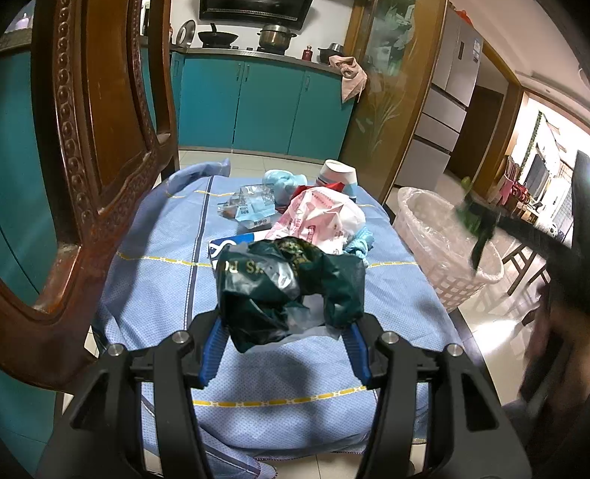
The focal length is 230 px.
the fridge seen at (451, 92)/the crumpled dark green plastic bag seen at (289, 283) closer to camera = crumpled dark green plastic bag
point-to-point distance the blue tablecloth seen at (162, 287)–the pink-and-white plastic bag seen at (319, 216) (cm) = 18
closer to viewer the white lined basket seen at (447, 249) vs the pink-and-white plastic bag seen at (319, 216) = pink-and-white plastic bag
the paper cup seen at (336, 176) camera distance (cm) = 33
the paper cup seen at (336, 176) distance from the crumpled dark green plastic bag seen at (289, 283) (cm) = 27
